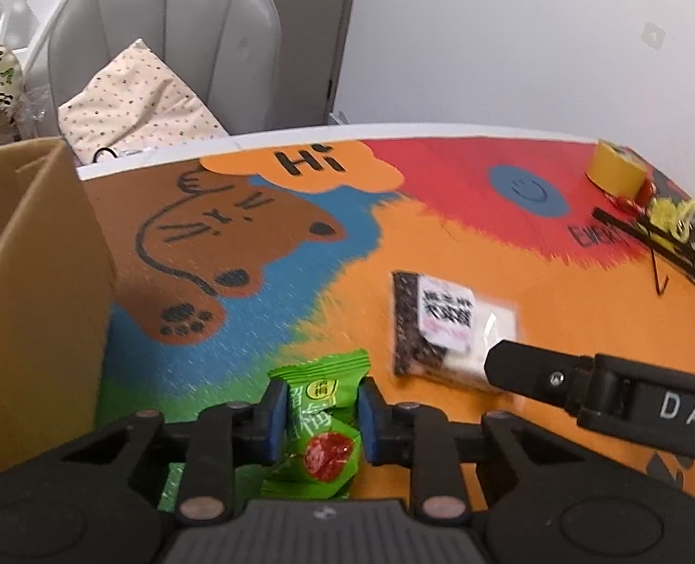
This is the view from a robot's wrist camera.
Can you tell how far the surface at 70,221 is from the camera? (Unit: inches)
5 inches
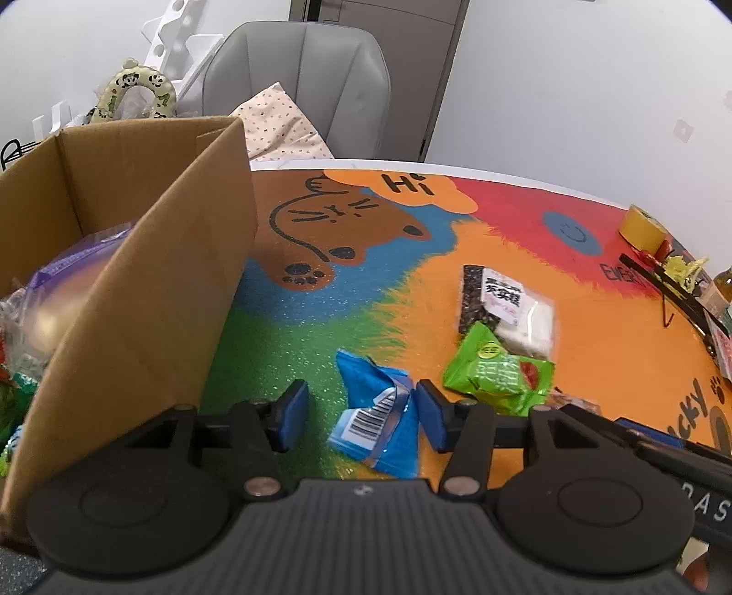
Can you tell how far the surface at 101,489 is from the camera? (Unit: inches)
2 inches
